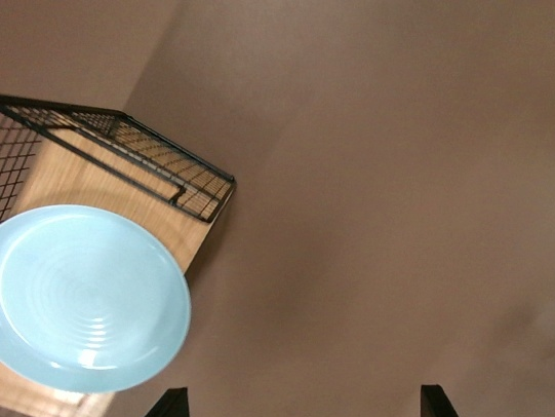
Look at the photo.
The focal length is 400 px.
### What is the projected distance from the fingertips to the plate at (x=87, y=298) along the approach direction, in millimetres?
207 millimetres

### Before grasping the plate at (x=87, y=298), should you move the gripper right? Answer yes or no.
no

